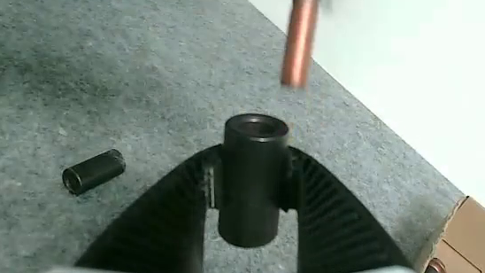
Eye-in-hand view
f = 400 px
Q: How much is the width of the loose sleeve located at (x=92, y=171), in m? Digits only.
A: 0.018
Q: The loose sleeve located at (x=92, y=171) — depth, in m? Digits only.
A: 0.247
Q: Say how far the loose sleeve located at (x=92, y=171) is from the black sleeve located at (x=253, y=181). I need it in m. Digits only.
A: 0.173
